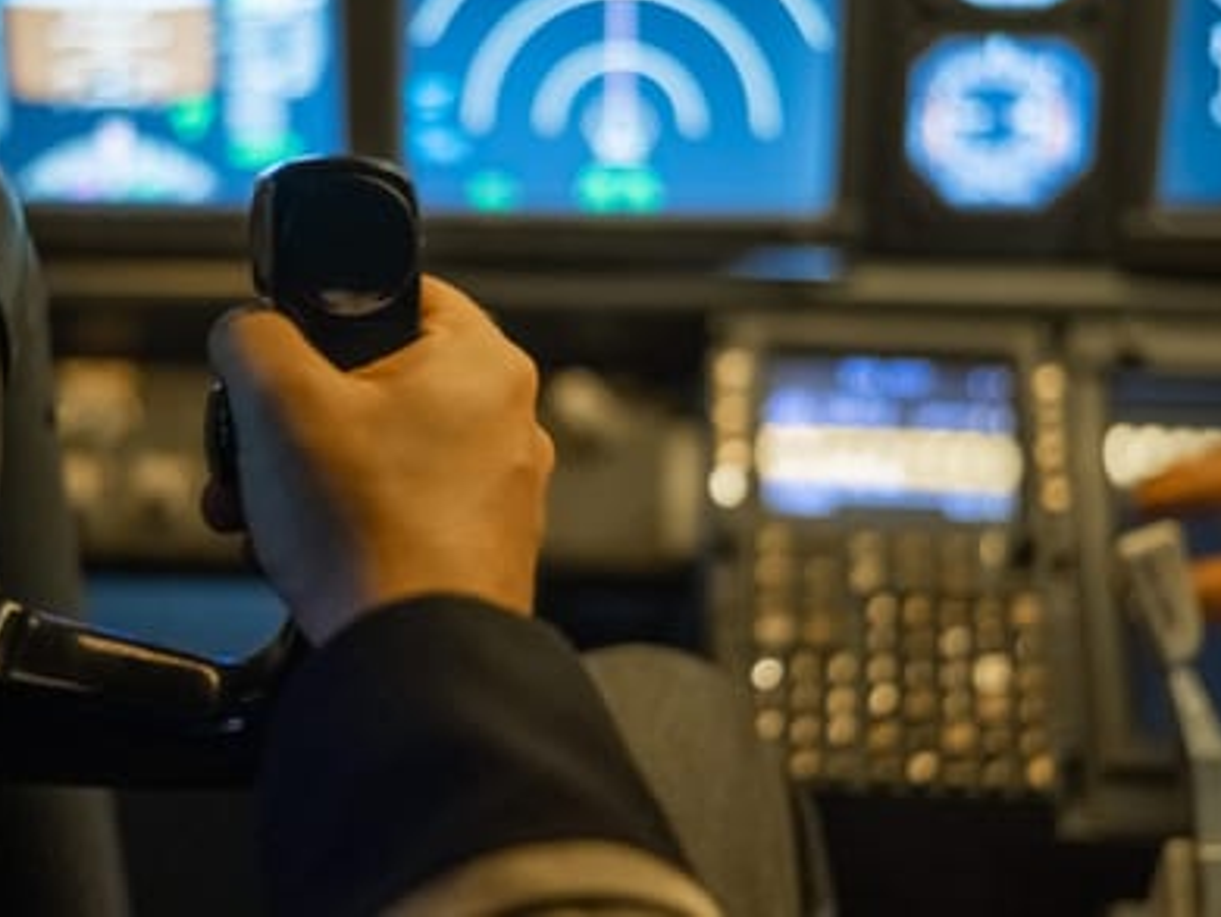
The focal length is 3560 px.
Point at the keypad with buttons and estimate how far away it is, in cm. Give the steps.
Position in the image: (900, 658)
Edge pixels: (752, 577), (1050, 746)
Span in pixels = sqrt((1050 - 752)^2 + (746 - 577)^2) = 343 px
Actual span: about 14.1 cm
Distance = focal length * actual span / span in pixels = 3560 * 14.1 / 343 = 146.3 cm
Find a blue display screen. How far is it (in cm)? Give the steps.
Position in the image: (890, 436)
Edge pixels: (759, 430), (1019, 445)
Span in pixels = sqrt((1019 - 759)^2 + (445 - 430)^2) = 260 px
Actual span: about 11.3 cm
Distance = focal length * actual span / span in pixels = 3560 * 11.3 / 260 = 154.7 cm
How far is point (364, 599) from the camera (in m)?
0.86
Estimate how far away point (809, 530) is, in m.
1.51
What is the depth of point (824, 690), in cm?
146.3
